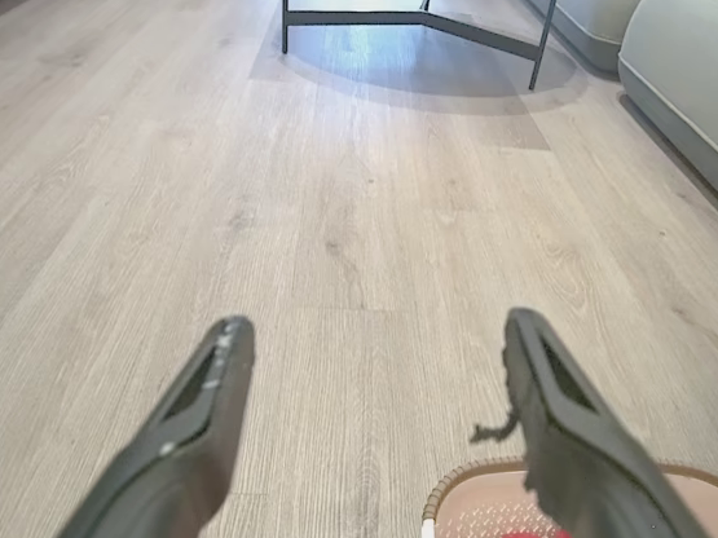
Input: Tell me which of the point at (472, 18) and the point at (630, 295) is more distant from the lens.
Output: the point at (472, 18)
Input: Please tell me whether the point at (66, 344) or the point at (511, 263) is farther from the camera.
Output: the point at (511, 263)
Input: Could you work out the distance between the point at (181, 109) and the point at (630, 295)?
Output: 1.025 m
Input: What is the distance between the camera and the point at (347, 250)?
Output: 1.035 m
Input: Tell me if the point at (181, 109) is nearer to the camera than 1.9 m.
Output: yep
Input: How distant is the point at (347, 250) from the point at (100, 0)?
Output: 1.601 m
